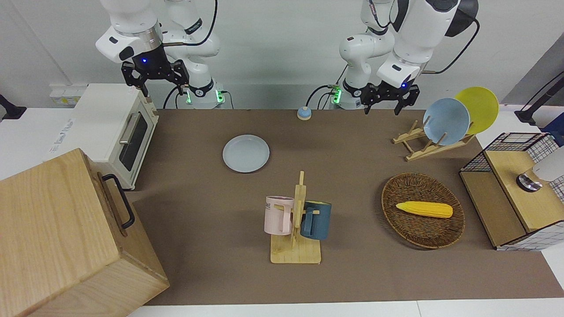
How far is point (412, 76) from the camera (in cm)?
64.1
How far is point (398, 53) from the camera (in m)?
0.624
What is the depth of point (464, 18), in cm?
60.0
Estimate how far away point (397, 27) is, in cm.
62.5
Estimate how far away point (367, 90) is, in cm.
74.6
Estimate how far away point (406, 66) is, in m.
0.625
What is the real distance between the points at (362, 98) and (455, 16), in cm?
27.5
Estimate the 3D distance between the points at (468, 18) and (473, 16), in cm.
1.3
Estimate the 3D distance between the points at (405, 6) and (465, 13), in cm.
13.5
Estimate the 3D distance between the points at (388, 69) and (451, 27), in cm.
17.0
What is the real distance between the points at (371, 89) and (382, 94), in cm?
4.1
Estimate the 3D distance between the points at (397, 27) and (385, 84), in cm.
13.8
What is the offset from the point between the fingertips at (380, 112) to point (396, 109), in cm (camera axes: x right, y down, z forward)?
4.3, -0.7, -1.2
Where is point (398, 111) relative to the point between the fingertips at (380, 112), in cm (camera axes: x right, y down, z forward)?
4.4, -0.1, -1.9
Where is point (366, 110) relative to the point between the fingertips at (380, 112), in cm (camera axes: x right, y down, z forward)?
-5.0, -0.3, -1.8
